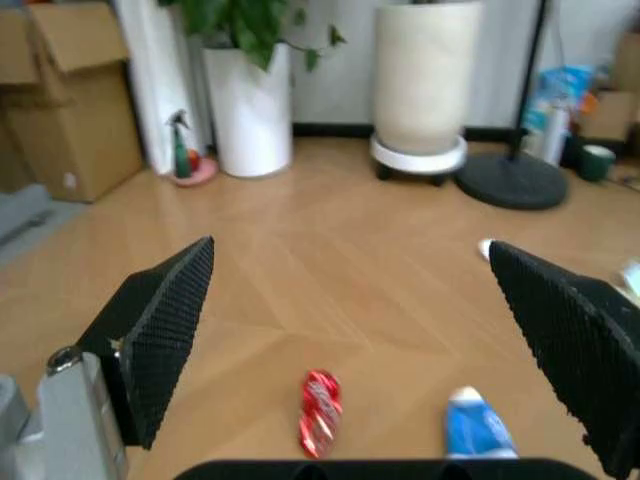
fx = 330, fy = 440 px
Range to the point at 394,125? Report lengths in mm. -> Roughly 1262 mm
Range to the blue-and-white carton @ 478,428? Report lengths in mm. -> Roughly 546 mm
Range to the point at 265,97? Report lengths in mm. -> Roughly 1348 mm
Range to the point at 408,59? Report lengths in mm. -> Roughly 1147 mm
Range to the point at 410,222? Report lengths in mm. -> Roughly 1136 mm
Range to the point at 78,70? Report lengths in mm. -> Roughly 1184 mm
